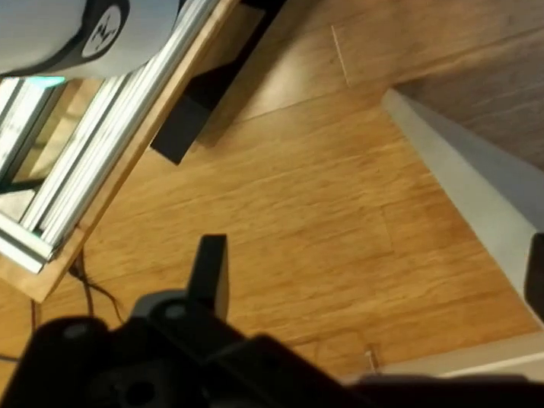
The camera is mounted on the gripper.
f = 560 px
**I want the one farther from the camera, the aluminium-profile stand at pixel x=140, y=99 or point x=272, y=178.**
Comparing the aluminium-profile stand at pixel x=140, y=99 with point x=272, y=178, the object at greater depth is point x=272, y=178.

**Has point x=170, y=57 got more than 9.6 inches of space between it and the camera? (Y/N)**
Y

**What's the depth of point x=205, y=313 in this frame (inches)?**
Point x=205, y=313 has a depth from the camera of 4.6 inches.

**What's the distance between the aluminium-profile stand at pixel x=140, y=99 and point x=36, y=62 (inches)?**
Measured point to point, the aluminium-profile stand at pixel x=140, y=99 and point x=36, y=62 are 5.4 inches apart.

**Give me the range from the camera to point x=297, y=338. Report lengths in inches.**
From the viewpoint of this photo, point x=297, y=338 is 55.2 inches away.

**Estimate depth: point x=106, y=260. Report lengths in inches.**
Looking through the camera, point x=106, y=260 is about 54.7 inches away.

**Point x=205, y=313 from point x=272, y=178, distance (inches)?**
Straight-line distance, point x=205, y=313 to point x=272, y=178: 45.9 inches.

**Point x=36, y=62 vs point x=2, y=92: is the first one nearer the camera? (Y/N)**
Y

